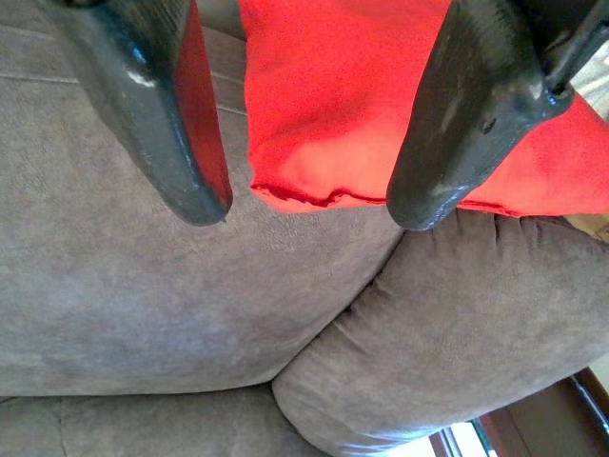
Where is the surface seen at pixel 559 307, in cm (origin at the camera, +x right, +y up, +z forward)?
(23.5, -7.4, 34.4)

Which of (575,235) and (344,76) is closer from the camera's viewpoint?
(344,76)

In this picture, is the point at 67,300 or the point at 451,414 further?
the point at 451,414

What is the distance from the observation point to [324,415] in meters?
0.608

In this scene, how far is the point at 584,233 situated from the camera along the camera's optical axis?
0.364 meters

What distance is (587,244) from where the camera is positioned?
1.160 ft

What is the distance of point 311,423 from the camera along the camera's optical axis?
638mm

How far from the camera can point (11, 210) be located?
290 millimetres

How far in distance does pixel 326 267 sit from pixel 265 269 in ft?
0.227

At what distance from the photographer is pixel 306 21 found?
9.93 inches

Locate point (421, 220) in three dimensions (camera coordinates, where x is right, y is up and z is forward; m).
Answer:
(0.030, 0.002, 0.097)

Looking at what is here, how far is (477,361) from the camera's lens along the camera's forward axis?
399 mm

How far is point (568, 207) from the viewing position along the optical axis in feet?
1.020

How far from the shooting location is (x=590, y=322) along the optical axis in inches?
13.90

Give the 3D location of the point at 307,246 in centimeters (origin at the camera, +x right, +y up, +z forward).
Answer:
(0.1, -1.9, 38.3)

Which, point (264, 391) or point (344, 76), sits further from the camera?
point (264, 391)

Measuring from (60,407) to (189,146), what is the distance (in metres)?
0.672

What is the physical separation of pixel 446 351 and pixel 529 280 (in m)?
0.120

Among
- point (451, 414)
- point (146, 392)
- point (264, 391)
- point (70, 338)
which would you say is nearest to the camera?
point (70, 338)

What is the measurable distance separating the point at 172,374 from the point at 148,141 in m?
0.552

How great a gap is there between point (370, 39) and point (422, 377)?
37.8cm

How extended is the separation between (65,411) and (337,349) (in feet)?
1.388

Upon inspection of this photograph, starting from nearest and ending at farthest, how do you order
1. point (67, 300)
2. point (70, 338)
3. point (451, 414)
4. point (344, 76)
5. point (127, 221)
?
point (344, 76) → point (127, 221) → point (67, 300) → point (70, 338) → point (451, 414)
